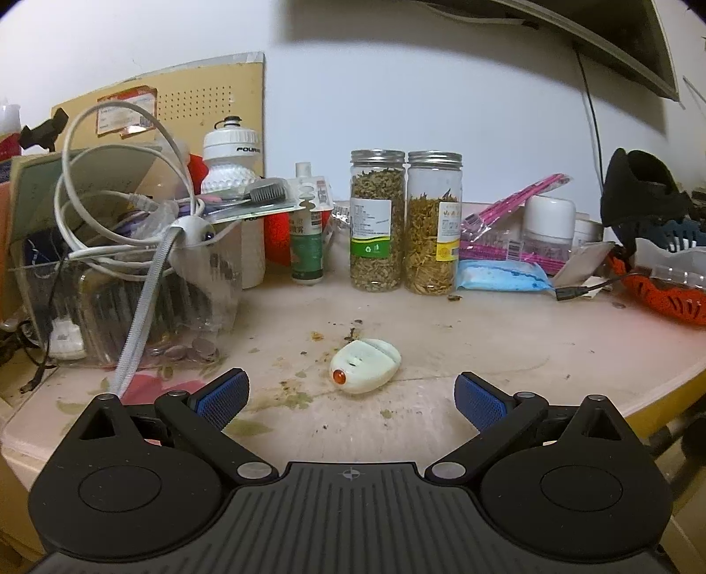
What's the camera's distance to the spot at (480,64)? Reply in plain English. From where the picture was taken, the spot at (480,64) is about 42.4 cm away.
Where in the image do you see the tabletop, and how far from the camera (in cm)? (485,335), 24.8 cm
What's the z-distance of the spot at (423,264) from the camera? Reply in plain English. The depth of the spot at (423,264) is 32.8 cm.
